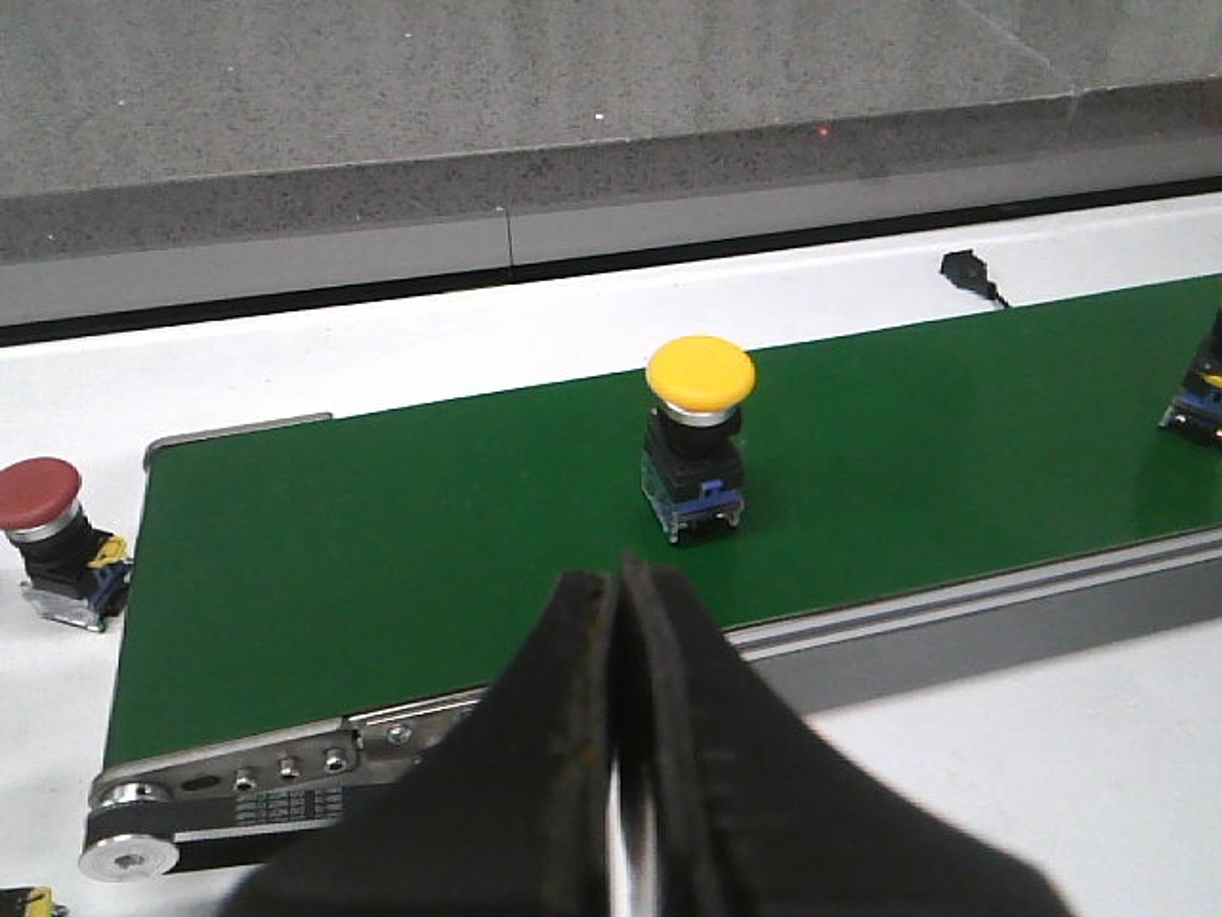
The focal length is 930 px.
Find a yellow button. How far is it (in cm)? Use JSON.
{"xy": [701, 373], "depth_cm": 31.3}
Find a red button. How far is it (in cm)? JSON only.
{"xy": [41, 488], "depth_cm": 38.1}
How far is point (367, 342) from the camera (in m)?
0.566
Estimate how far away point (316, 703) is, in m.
0.316
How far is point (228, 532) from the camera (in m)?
0.371
